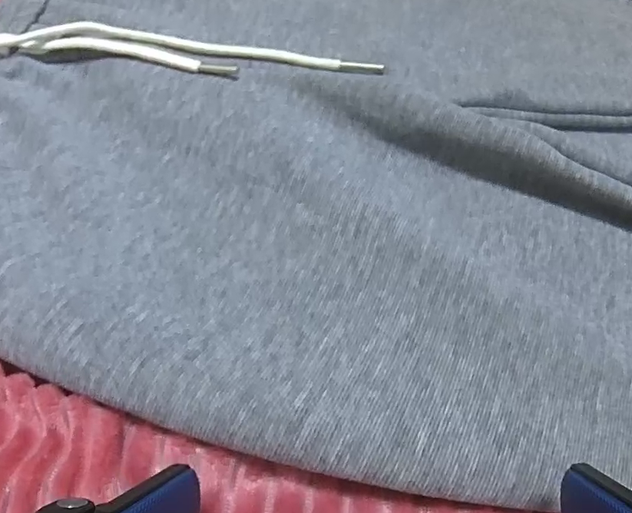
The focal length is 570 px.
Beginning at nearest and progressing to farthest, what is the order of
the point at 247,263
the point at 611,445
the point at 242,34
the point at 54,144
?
the point at 611,445 < the point at 247,263 < the point at 54,144 < the point at 242,34

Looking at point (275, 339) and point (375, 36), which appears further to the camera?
point (375, 36)

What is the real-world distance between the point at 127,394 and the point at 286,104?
6.20 inches

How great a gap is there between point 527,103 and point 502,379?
0.572 feet

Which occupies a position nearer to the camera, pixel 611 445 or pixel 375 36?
pixel 611 445

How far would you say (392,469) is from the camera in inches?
5.96

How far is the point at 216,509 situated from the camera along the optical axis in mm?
150

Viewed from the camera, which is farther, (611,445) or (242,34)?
(242,34)

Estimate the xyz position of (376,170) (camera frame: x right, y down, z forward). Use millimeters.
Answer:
(24, -36, 236)

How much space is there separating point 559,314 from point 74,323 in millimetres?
161

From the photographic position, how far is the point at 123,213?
21.7 cm

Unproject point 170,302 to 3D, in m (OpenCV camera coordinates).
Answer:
(-0.048, 0.014, 0.186)

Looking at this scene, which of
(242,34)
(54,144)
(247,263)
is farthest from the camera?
(242,34)

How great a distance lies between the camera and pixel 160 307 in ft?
0.60

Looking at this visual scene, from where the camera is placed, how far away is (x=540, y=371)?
0.17m

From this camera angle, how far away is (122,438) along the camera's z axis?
164 millimetres

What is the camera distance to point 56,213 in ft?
0.70

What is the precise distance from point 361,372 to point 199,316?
5.4 centimetres

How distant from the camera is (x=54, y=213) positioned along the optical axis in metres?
0.21

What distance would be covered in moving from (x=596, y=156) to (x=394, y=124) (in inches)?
3.73

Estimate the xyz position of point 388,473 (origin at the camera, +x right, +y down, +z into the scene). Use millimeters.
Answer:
(19, 60, 151)

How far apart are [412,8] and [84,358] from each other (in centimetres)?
31.0

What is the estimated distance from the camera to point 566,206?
0.23 m
